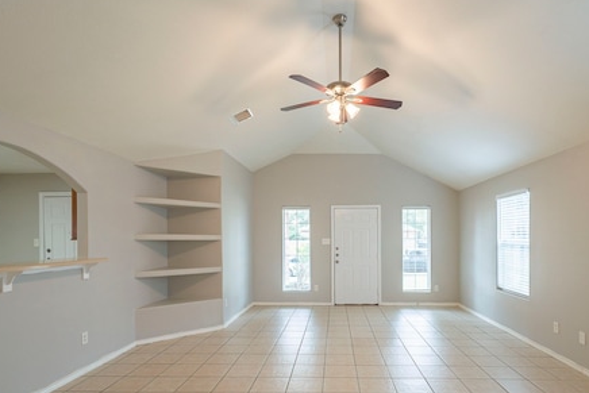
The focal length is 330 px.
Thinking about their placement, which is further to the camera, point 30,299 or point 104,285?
point 104,285

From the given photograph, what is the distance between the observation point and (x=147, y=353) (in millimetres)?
3838

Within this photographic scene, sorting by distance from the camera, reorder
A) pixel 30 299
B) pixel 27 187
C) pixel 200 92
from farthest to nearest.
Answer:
pixel 27 187 > pixel 200 92 > pixel 30 299

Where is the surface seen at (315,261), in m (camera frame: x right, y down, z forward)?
(0.45, 1.29, 6.28)

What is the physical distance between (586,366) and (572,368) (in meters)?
0.17

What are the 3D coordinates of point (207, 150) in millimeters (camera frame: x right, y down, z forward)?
(-1179, -609, 4823)

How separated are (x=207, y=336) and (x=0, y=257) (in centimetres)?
399

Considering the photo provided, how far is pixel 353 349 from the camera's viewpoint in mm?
3699

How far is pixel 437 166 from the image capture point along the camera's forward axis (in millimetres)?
5432

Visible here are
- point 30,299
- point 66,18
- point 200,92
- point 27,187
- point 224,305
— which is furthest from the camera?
point 27,187

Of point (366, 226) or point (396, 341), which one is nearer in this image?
point (396, 341)

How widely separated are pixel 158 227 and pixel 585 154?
5184 millimetres

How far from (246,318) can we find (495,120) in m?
4.49

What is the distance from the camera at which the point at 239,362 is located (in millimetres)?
3427

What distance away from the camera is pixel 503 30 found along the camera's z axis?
228cm

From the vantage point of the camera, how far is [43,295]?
3.00m

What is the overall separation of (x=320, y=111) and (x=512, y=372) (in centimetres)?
401

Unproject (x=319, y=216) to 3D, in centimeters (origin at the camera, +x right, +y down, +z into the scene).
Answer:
(53, 43, 637)

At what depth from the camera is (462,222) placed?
19.1ft

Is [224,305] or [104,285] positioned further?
[224,305]

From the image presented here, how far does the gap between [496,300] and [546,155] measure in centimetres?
224

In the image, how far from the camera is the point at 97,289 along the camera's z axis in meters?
3.61
